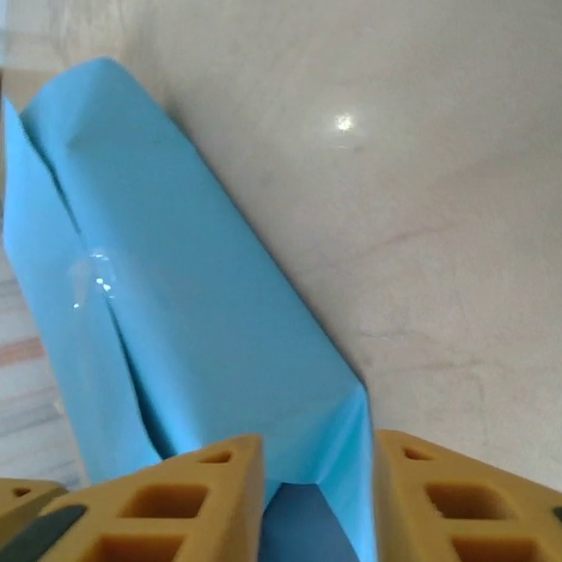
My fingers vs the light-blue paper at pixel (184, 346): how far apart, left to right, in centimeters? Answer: Left 5 cm
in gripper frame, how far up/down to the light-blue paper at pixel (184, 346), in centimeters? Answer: Down 2 cm
